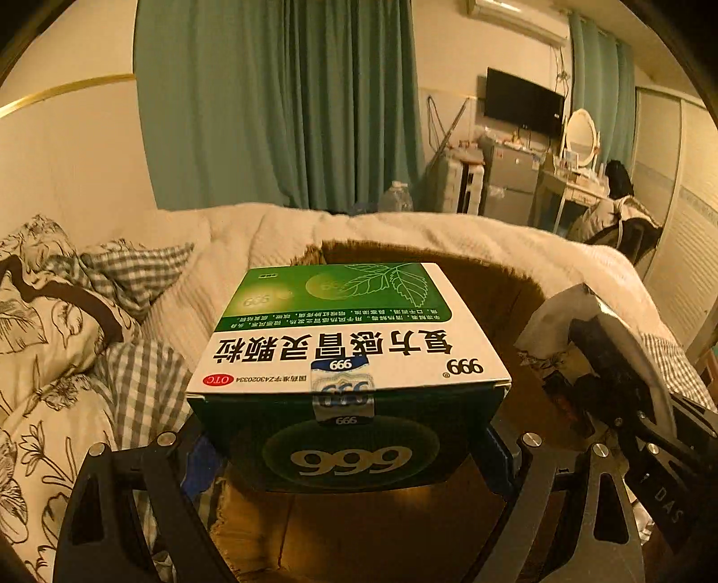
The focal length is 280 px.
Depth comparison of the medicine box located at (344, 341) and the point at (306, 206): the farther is the point at (306, 206).
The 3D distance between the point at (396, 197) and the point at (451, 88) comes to 107.3cm.
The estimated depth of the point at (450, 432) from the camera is 7.9cm.
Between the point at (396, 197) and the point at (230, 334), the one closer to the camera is the point at (230, 334).
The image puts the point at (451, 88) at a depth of 148.3cm.
